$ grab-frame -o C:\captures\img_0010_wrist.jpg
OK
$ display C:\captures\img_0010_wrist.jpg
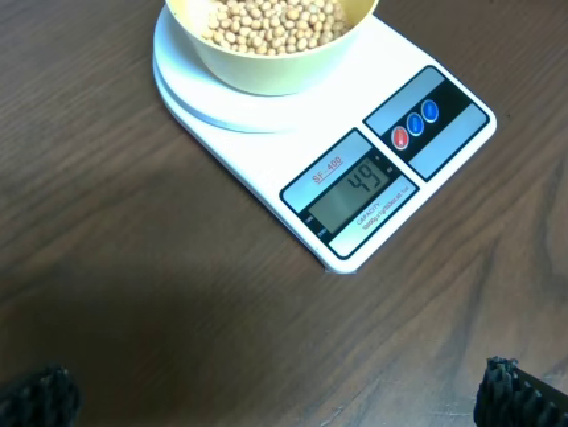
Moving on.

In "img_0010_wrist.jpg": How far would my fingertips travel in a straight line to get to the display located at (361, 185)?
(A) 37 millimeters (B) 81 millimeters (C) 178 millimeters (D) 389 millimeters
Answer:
(C)
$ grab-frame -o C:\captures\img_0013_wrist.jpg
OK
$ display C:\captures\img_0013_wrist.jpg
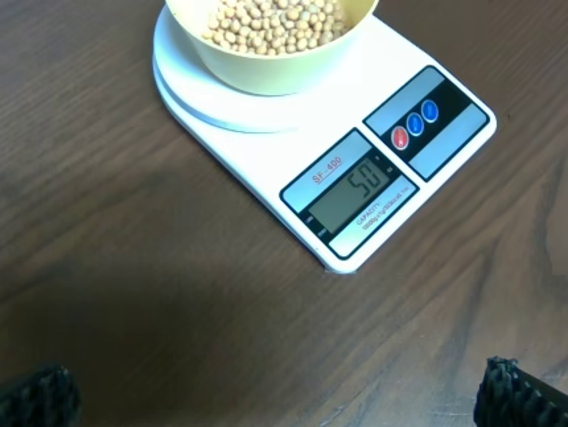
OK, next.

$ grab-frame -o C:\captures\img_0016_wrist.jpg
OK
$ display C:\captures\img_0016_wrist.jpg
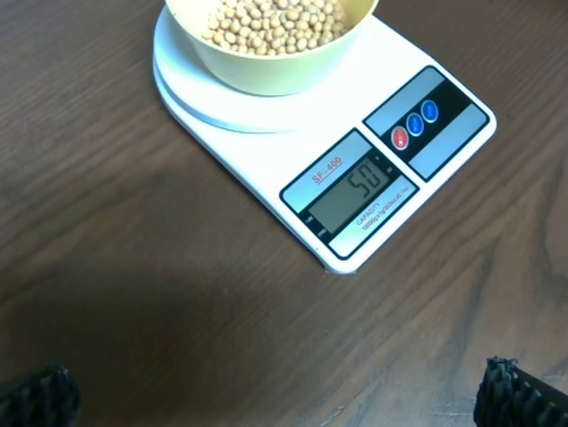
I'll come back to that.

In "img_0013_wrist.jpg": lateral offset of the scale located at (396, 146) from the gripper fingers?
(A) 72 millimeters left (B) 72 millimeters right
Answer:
(B)
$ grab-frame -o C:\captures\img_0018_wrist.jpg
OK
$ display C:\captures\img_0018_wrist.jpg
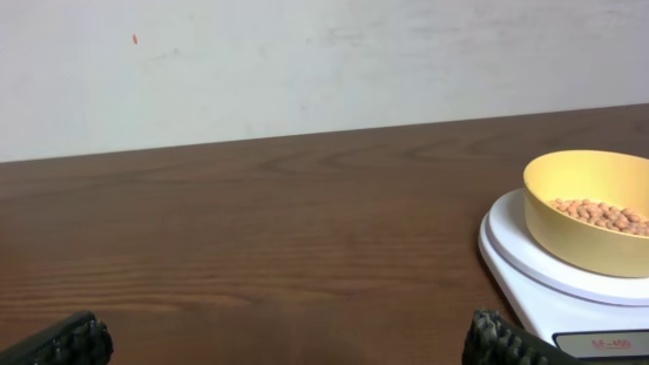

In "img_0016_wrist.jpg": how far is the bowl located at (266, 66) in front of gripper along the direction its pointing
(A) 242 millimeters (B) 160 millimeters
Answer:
(B)
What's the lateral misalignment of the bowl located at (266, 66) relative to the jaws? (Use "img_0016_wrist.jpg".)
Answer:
7 millimeters left
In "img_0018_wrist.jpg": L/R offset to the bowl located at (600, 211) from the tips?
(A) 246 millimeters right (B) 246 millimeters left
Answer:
(A)
